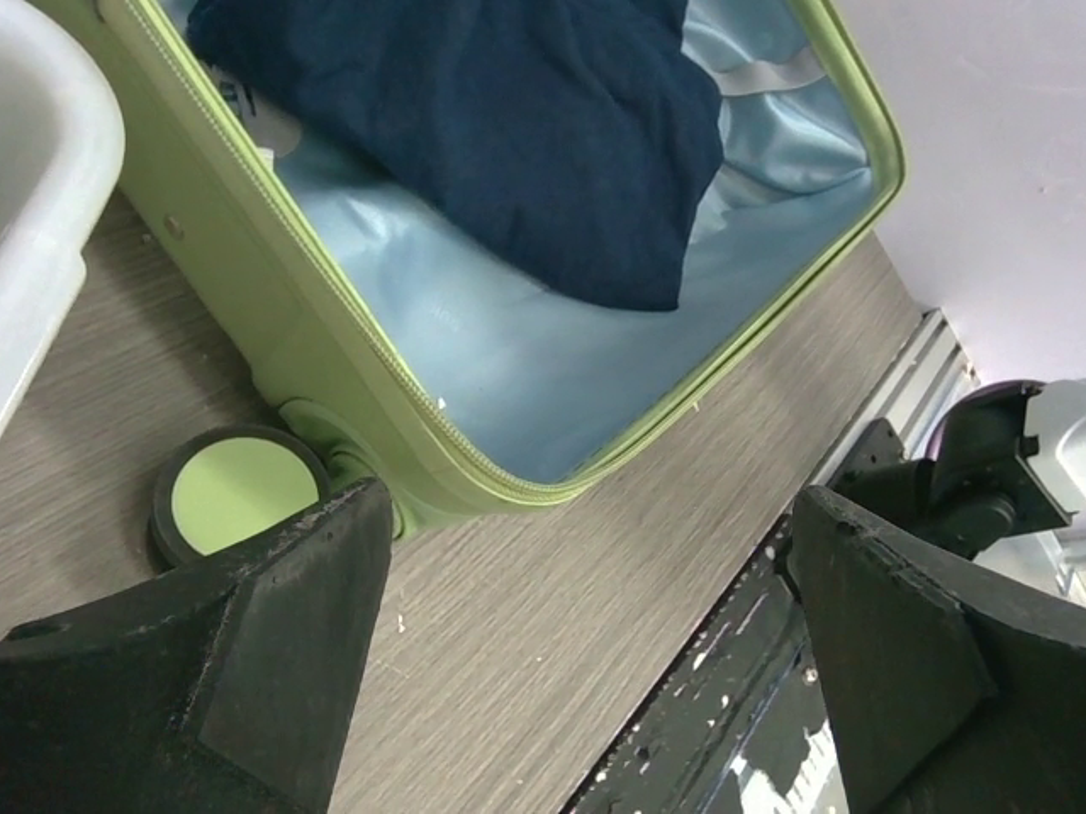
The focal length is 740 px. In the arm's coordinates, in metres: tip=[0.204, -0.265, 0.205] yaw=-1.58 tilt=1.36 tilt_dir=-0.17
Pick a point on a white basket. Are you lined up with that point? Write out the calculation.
White basket: at (5, 165)
Where the gripper would land if it went straight down: (298, 619)
Error right in the picture ≈ -0.123 m
Error up in the picture ≈ 0.100 m
Picture right, in the arm's axes = (cos(yaw), sin(yaw)) = (cos(-1.58), sin(-1.58)) = (-0.009, -1.000)
Picture up, in the arm's axes = (-sin(yaw), cos(yaw)) = (1.000, -0.009)
Move = error right * picture right + error up * picture up = -0.123 * (-0.009, -1.000) + 0.100 * (1.000, -0.009) = (0.101, 0.122) m
Target = tip + move = (0.204, -0.265) + (0.101, 0.122) = (0.305, -0.143) m
Distance to move = sqrt(0.101^2 + 0.122^2) = 0.158 m
Lined up (within 0.02 m)? 0.158 >= 0.02, so no
